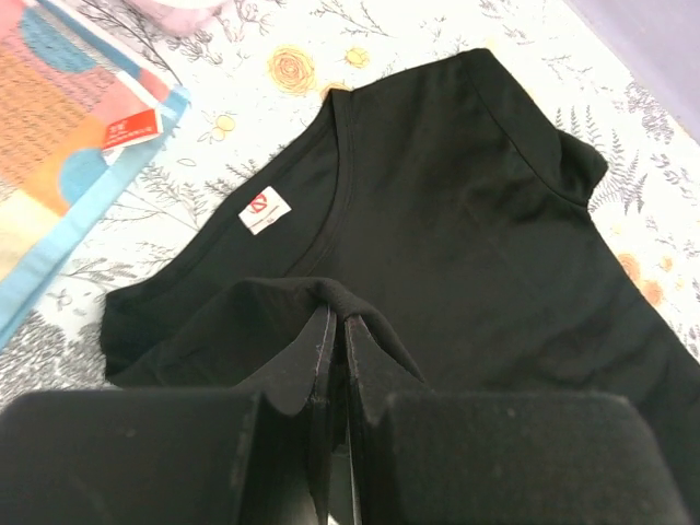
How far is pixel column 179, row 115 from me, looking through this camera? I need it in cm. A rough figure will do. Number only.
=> 28
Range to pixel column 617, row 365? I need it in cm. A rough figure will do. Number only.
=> 39
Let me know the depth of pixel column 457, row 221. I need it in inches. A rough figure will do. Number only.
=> 14
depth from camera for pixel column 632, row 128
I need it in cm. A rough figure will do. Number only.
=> 43
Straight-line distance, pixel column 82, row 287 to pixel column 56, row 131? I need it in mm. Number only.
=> 95
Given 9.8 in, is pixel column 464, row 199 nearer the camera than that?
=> No.
